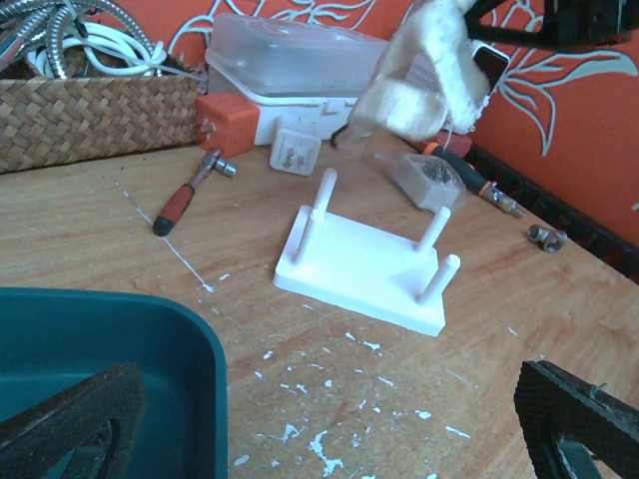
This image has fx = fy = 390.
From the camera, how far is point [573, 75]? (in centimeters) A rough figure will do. 63 centimeters.
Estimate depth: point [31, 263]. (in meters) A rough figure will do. 0.29 meters.
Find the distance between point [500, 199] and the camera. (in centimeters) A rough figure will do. 61 centimeters.
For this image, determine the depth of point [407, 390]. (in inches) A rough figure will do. 12 inches.
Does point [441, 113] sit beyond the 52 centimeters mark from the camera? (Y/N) N.
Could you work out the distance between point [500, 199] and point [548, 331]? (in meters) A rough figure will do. 0.26 meters.
